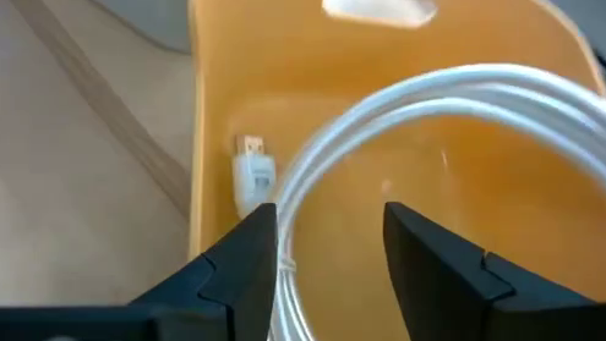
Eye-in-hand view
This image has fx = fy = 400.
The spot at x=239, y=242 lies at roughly 8.0 centimeters from the camera.
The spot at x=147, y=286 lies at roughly 15.4 centimeters from the camera.
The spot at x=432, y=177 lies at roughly 19.5 centimeters from the camera.
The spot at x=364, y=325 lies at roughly 16.3 centimeters from the camera.
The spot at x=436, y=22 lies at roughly 16.4 centimeters from the camera.
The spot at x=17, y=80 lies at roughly 16.9 centimeters from the camera.
